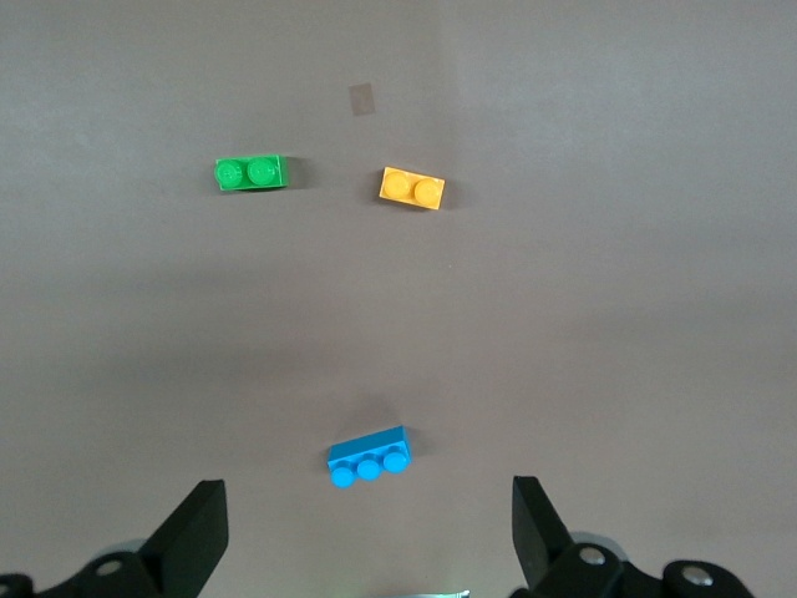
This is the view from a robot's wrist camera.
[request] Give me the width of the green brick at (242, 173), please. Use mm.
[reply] about 31 millimeters
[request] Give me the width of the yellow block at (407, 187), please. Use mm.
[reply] about 32 millimeters
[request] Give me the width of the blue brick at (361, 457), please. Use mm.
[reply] about 51 millimeters
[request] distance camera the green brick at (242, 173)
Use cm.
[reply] about 47.3 centimeters
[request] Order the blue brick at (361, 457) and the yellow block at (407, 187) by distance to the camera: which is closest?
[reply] the yellow block
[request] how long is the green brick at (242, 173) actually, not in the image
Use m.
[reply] about 0.068 meters
